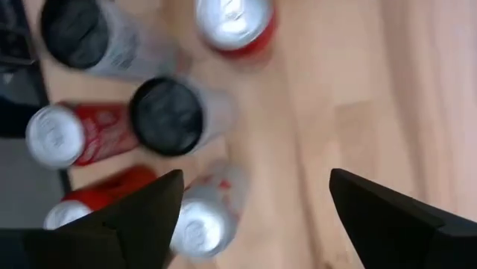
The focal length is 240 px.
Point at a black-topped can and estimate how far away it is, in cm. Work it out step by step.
Position in the image: (182, 114)
Opposite edges: (173, 155), (188, 80)
Size in the image = √((188 − 173)² + (155 − 80)²) = 76 px
Real size ≈ 5.1 cm
Depth = focal length × real size / size in the image = 240 × 5.1 / 76 = 16.1 cm
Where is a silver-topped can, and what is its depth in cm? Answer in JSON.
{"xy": [235, 22], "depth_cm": 17.7}
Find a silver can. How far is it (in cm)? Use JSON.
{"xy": [216, 193], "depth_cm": 20.8}
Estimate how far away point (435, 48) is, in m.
0.266
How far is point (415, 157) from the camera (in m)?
0.284
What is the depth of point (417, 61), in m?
0.271
